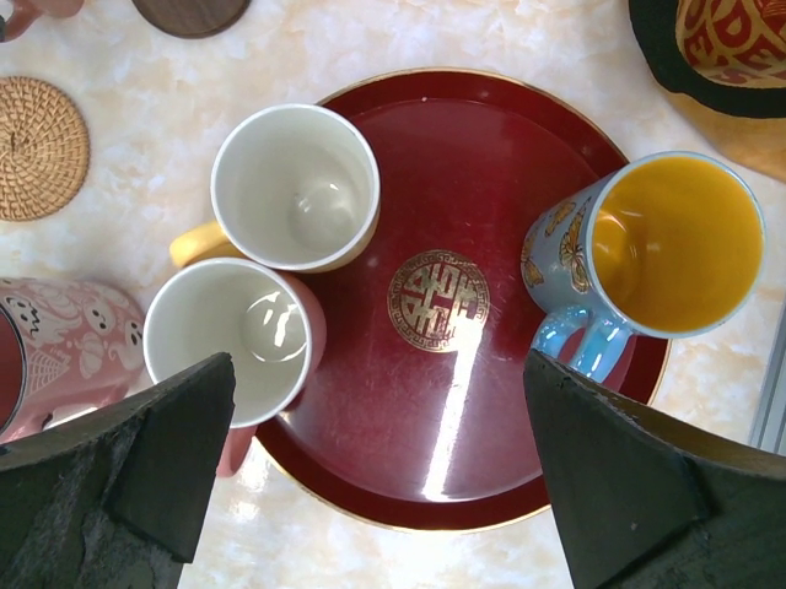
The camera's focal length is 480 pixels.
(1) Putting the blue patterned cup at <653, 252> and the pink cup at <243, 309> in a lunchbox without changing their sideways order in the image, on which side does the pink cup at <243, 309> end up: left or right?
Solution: Left
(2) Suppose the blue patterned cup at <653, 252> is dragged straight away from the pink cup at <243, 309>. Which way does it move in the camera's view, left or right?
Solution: Right
